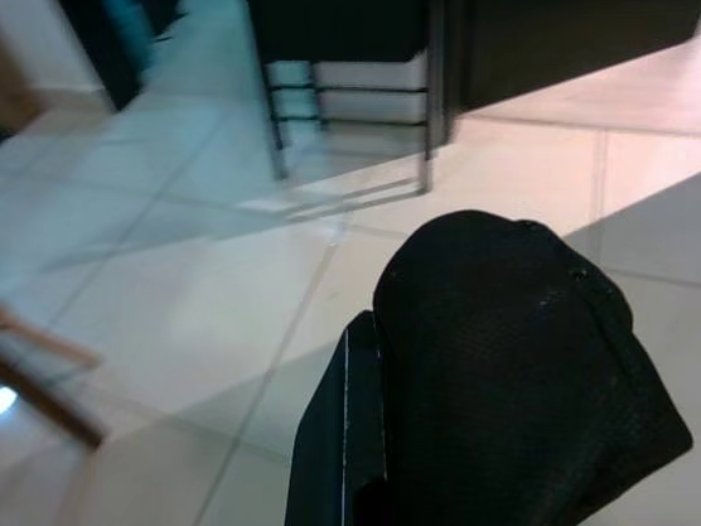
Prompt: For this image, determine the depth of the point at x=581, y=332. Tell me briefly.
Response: 0.076 meters.

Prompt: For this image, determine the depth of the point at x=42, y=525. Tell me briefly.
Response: 0.856 meters.

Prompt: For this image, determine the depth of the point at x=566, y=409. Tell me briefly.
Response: 0.069 meters.

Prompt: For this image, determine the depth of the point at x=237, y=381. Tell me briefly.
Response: 0.946 meters.

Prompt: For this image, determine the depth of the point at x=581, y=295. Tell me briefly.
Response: 0.079 meters.

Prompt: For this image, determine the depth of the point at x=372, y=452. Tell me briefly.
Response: 0.069 meters.

